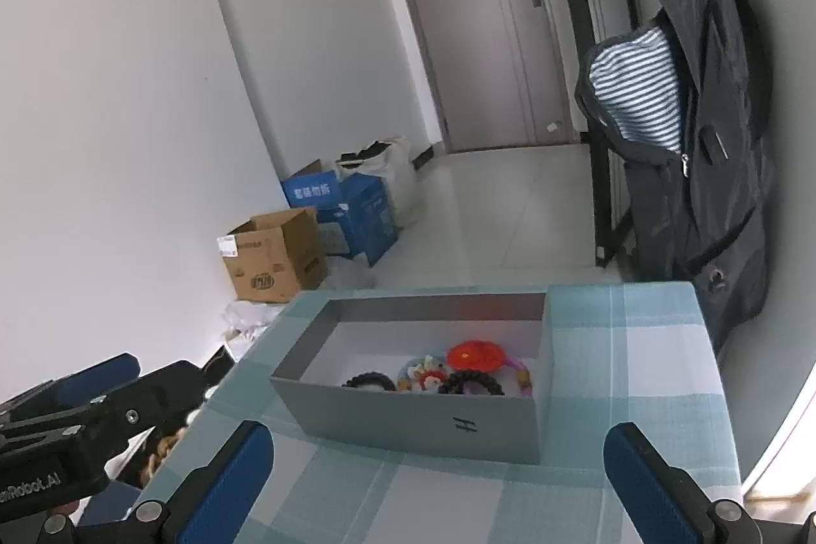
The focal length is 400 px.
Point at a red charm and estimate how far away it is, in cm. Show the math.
Position in the image: (481, 356)
Edges: (447, 353), (506, 358)
Size in the image = √((506 - 447)² + (358 - 353)²) = 59 px
Actual size ≈ 4.3 cm
Distance from the camera = focal length · actual size / size in the image = 400 · 4.3 / 59 = 29.2 cm
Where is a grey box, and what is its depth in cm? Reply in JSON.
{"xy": [370, 332], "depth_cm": 33.1}
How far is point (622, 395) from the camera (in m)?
0.249
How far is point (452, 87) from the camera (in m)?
2.208
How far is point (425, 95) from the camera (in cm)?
225.4
